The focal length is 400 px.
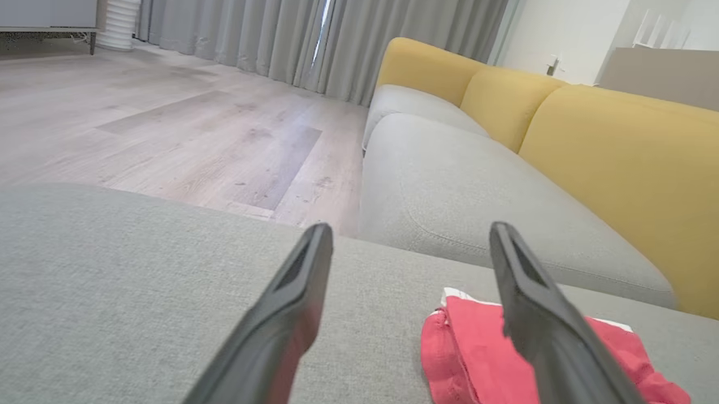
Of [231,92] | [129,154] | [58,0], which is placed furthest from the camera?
[231,92]

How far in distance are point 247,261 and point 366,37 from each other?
3438mm

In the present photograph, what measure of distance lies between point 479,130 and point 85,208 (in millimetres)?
1591

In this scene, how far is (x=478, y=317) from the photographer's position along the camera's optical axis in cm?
26.4

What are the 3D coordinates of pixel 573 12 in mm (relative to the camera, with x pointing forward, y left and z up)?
(2074, -1189, 1065)

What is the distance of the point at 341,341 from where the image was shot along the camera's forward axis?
27.4 centimetres

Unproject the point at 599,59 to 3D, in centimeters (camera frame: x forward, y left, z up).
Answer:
(170.9, -110.7, 66.5)

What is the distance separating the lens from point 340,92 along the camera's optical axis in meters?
3.607

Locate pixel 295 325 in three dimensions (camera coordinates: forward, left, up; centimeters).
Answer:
(7.5, 1.2, -2.3)

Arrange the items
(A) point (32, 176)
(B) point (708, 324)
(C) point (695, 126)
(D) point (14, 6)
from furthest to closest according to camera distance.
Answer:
1. (D) point (14, 6)
2. (A) point (32, 176)
3. (C) point (695, 126)
4. (B) point (708, 324)

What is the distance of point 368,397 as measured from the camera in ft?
0.770

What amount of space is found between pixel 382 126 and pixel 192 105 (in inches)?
45.61

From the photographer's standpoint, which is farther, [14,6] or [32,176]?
[14,6]

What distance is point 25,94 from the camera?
5.425ft

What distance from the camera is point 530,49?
2.564 meters

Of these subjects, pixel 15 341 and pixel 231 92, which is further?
pixel 231 92

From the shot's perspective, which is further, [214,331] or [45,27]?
[45,27]

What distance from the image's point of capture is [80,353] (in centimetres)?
22.7

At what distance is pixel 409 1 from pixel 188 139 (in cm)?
248.3

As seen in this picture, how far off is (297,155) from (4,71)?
50.92 inches

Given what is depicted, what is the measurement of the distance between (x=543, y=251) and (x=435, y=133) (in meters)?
0.688

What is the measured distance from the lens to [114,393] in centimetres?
20.8

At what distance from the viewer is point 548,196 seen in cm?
89.4
